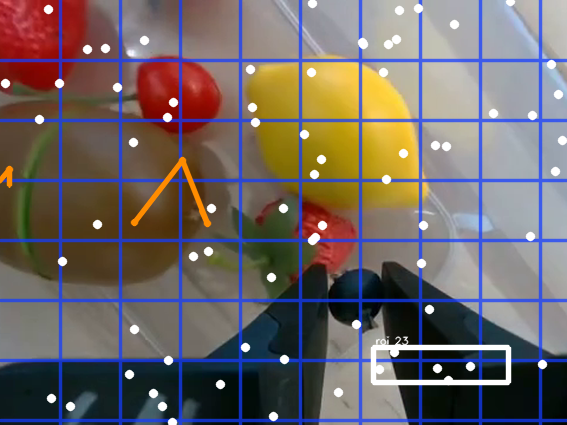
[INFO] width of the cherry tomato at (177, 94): 25 mm.
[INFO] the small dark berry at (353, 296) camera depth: 96 mm.
